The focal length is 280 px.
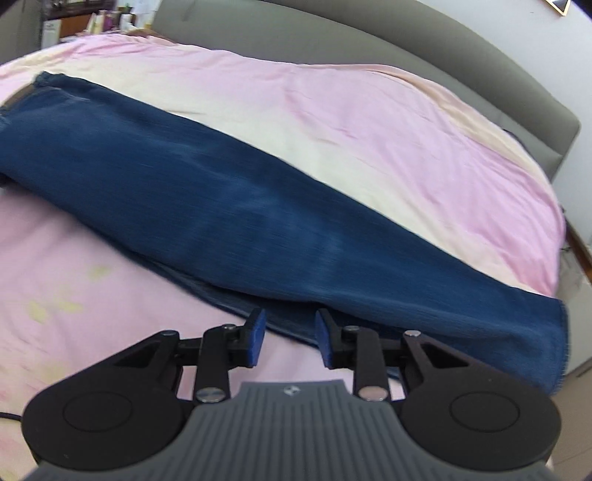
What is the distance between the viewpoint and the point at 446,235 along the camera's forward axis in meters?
0.266

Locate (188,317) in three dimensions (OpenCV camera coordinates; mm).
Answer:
(-63, 41, 152)

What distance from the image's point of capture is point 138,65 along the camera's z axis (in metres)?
0.446

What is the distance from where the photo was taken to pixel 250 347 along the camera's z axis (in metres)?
0.089

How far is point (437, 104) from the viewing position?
60.8 cm

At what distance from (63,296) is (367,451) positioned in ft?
0.726

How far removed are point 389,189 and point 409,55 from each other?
76.5 cm

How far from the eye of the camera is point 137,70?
0.420 metres

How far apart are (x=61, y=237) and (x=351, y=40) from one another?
95.0cm

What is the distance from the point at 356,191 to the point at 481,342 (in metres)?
0.189

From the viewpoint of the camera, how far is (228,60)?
1.827 feet

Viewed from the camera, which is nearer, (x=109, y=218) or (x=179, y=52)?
(x=109, y=218)

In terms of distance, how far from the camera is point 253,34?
0.736 m

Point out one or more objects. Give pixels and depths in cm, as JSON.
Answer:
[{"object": "grey padded headboard", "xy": [407, 48], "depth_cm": 69.9}]

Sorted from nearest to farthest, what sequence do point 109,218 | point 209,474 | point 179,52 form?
point 209,474 → point 109,218 → point 179,52

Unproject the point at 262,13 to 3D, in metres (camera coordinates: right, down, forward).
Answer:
(-0.112, -0.843, 0.713)

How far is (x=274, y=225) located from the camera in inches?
7.49

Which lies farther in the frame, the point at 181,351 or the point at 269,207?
the point at 269,207
